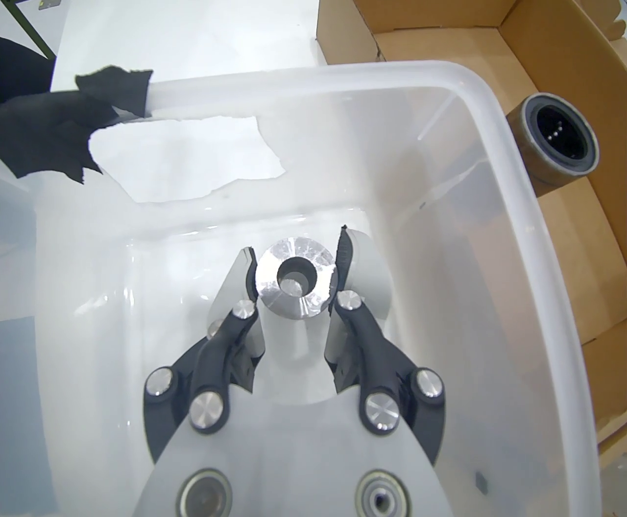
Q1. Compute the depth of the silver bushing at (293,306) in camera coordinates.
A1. The camera is 4.0 in from the silver bushing at (293,306).

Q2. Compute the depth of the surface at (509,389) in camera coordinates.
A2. The camera is 2.9 in from the surface at (509,389).

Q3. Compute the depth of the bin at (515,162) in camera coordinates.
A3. The camera is 2.8 in from the bin at (515,162).

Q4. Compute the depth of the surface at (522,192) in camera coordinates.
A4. The camera is 2.7 in from the surface at (522,192).

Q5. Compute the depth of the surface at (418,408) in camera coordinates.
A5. The camera is 2.4 in from the surface at (418,408).

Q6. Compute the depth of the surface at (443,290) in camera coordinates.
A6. The camera is 4.1 in from the surface at (443,290).

